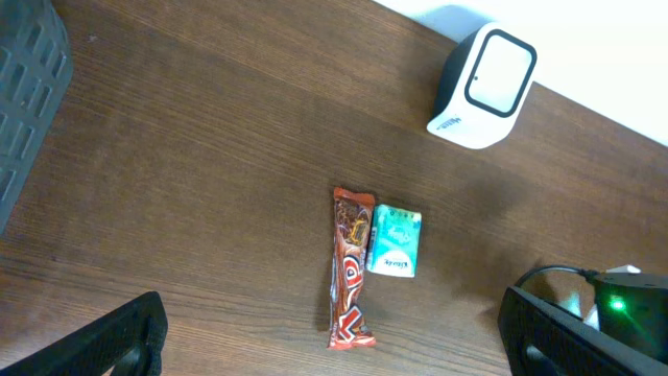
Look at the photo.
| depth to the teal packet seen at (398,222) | 38.1 cm. |
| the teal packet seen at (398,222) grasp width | 5.5 cm. |
